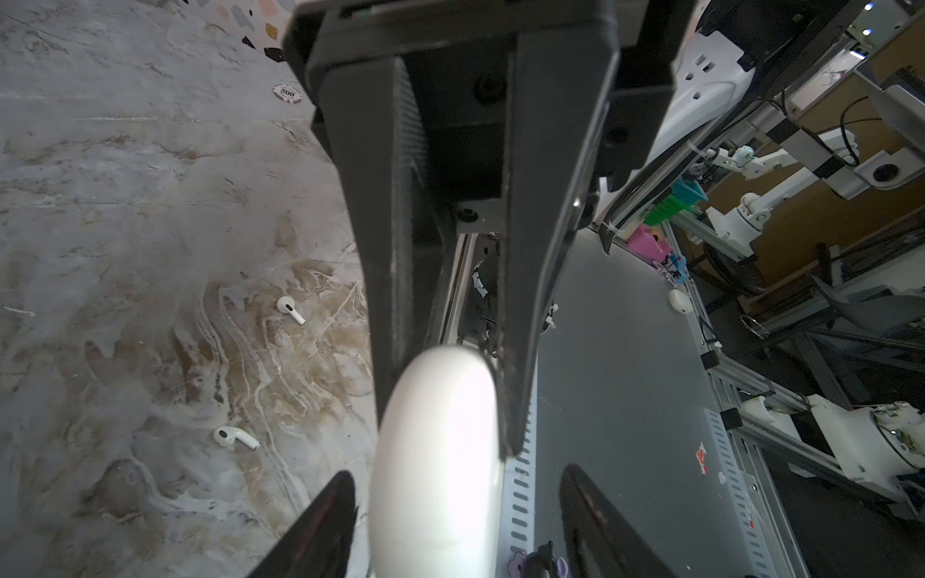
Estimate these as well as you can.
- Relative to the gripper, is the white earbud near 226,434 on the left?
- yes
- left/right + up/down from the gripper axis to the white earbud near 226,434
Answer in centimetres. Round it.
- left 17 centimetres and down 11 centimetres
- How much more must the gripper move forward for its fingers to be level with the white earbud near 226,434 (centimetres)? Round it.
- 12 centimetres
